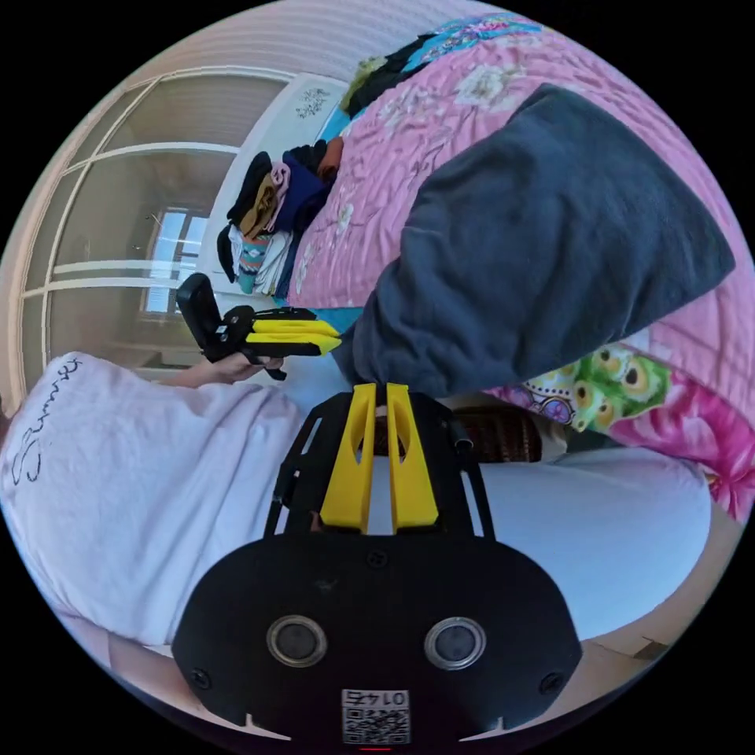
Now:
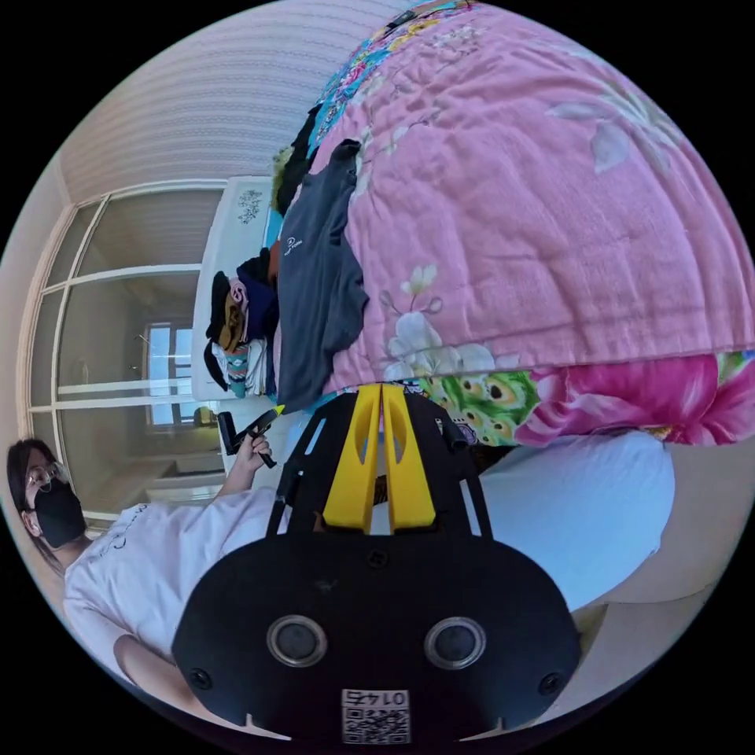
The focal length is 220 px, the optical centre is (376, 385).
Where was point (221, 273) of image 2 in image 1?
[264, 153]
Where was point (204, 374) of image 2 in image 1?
[212, 261]
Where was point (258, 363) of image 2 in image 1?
[276, 260]
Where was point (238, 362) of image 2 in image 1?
[255, 252]
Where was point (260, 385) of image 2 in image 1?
[271, 285]
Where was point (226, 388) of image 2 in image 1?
[232, 280]
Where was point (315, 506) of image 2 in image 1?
on the gripper
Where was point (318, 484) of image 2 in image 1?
on the gripper
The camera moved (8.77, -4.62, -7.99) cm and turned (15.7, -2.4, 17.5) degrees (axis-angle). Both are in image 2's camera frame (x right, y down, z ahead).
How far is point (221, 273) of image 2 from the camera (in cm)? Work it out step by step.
Match in image 1: (264, 153)
Lens distortion: too large to triangulate
Depth ~ 82.1 cm
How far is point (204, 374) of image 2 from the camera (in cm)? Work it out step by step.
Match in image 1: (212, 261)
Lens distortion: too large to triangulate
Depth ~ 126.4 cm
